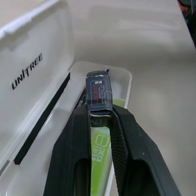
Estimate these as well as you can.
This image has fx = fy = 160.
[request] Compute the depth of the small dark grey block at (99, 94) in camera coordinates. Answer in mm. No need to be exact.
[reply] approx. 99 mm
[request] Could you estimate how much farther point (62, 51) is from the camera than point (2, 157)? Answer in mm. No need to be exact.
[reply] approx. 75 mm
[request] Distance to point (59, 112) exceeds distance to point (72, 146) by how much? Answer in mm. No need to be exact.
[reply] approx. 117 mm
[request] Compute the depth of point (20, 22) in camera coordinates. Answer in mm. No need to be exact.
[reply] approx. 111 mm
[request] Camera distance of point (29, 39)? Answer in mm. No need to be exact.
[reply] approx. 127 mm
[request] distance from camera to point (0, 153)? Answer in mm. No need to be exact.
[reply] approx. 125 mm
